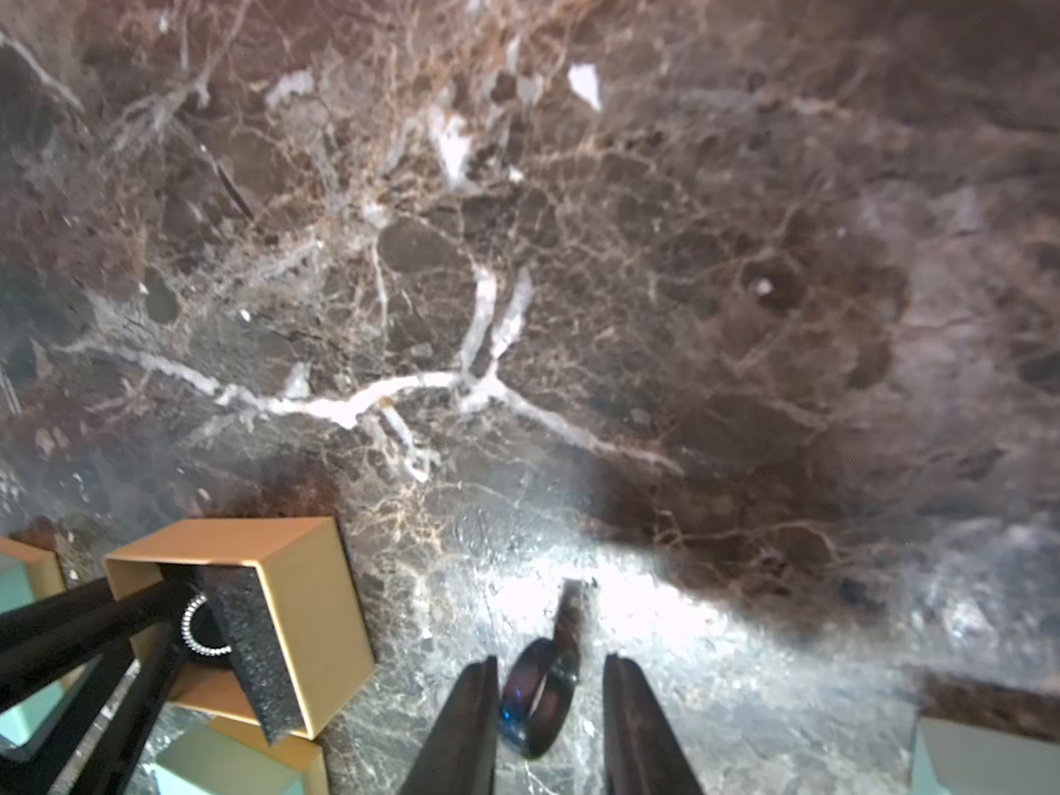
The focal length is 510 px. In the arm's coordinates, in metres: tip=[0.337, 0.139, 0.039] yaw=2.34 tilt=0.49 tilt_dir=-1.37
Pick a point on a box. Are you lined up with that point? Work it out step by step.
Box: at (292, 549)
Going straight down, the gripper lands at: (593, 608)
Offset right in the picture ≈ -0.079 m
Offset up in the picture ≈ 0.004 m
Picture right, in the arm's axes = (cos(yaw), sin(yaw)) = (cos(2.34), sin(2.34)) = (-0.696, 0.718)
Picture up, in the arm's axes = (-sin(yaw), cos(yaw)) = (-0.718, -0.696)
Move = offset right × picture right + offset up × picture up = -0.079 × (-0.696, 0.718) + 0.004 × (-0.718, -0.696) = (0.052, -0.060) m
Goal = tip + move = (0.337, 0.139) + (0.052, -0.060) = (0.389, 0.079) m
Length of the move = √(0.052² + (-0.060)²) = 0.079 m
Lined up (within 0.02 m)? 0.079 ≥ 0.02, so no
